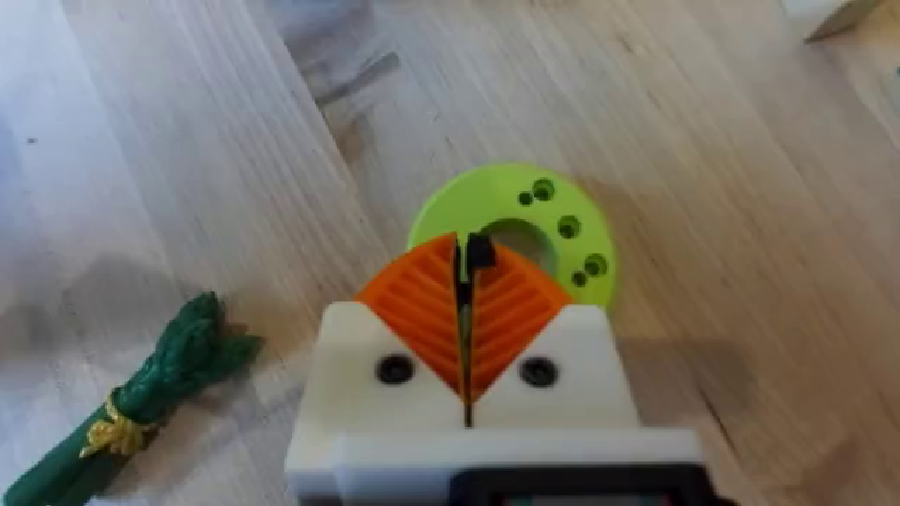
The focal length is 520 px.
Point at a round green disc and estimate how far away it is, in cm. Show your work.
Location: (508, 196)
Edge pixels: (434, 195), (613, 252)
Apparent span = sqrt((613 - 434)**2 + (252 - 195)**2) = 188 px
Actual span ~ 8.2 cm
Depth = focal length * actual span / apparent span = 520 * 8.2 / 188 = 22.7 cm
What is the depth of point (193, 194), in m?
0.248
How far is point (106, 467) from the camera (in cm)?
21.0
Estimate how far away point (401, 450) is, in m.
0.112
